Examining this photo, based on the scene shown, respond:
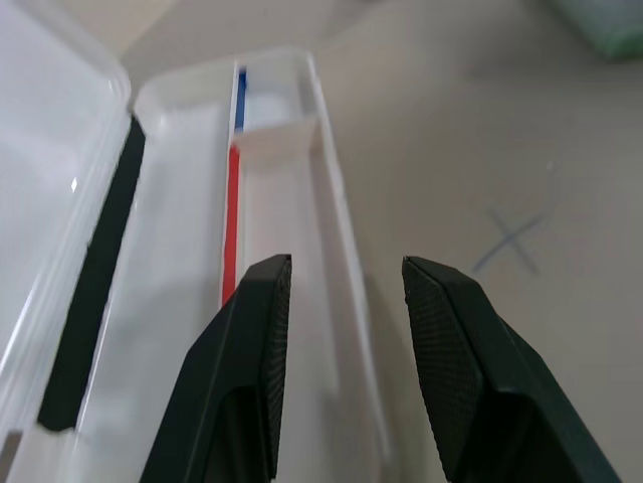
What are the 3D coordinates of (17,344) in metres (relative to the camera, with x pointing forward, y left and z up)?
(0.110, 0.085, -0.028)

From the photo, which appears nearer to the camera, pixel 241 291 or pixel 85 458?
pixel 241 291

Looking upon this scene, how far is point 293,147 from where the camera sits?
16.6 cm

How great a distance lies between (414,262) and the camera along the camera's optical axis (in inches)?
3.87

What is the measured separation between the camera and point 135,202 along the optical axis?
167 millimetres

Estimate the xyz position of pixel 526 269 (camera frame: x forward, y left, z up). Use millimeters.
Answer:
(122, -64, -8)

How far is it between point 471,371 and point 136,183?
0.520 feet

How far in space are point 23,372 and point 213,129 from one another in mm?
125

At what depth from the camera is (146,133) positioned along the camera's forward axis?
19.0cm

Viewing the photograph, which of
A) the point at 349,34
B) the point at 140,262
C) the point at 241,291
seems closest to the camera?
the point at 241,291

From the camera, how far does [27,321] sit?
11.3 cm

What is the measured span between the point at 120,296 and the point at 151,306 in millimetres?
14

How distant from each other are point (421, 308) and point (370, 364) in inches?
1.05

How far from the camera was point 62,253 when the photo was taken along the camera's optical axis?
12.9 cm

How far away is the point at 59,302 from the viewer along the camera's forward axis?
122 mm

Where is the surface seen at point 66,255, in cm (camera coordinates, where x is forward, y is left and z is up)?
(12.9, 8.4, -0.4)

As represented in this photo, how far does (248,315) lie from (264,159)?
116mm

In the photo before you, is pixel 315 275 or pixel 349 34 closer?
pixel 315 275

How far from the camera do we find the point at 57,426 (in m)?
0.11

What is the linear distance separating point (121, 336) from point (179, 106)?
12.1cm

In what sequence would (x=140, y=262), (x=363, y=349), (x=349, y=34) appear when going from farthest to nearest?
(x=349, y=34) > (x=140, y=262) > (x=363, y=349)

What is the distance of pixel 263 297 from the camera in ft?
0.24

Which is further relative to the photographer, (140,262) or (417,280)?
(140,262)
